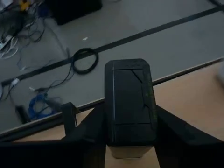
(1) Identify whichever of the surface at (24, 66) and the dark green tin @ (129, 102) lies farther from the camera.
Solution: The surface at (24, 66)
(2) Am I right that the surface at (2, 14) is closer to the camera than the surface at (173, 32), or not?
Solution: No
(3) Are the camera and the surface at (181, 14) separated by more than 0.8 meters?
Solution: Yes
(4) Give me the range from the camera to the surface at (38, 63). (in m) No need to be exact.
Solution: Around 1.6 meters
(5) Estimate the real-world distance between the dark green tin @ (129, 102) and the surface at (173, 32). (in m) No need to be exact.
Solution: Around 1.6 meters
(6) What depth does the camera see the surface at (62, 86) at (m)? No need to be exact.
Solution: Around 1.4 meters
(7) What's the depth to the surface at (158, 36) (m)? No need to be exact.
Solution: Around 1.5 meters
